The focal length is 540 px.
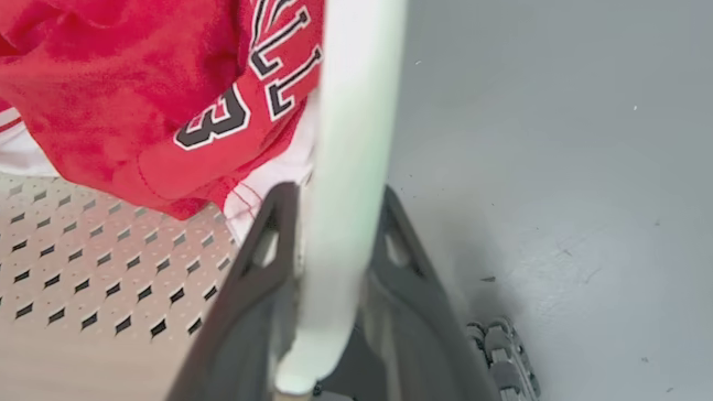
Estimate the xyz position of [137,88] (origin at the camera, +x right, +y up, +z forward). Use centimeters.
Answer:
(-7.6, 3.9, 18.1)

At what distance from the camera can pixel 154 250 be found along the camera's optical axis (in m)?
0.206

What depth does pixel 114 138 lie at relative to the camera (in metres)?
0.190

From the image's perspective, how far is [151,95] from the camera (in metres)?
0.182

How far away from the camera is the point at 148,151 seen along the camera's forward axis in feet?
0.613

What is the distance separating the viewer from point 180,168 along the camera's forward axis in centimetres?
18.3

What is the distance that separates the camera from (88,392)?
168 mm

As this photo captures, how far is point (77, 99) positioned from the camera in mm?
182

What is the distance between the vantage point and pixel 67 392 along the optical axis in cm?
16.8

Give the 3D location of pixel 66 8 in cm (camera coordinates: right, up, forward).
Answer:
(-9.7, 6.4, 17.1)

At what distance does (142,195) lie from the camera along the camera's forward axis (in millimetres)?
200
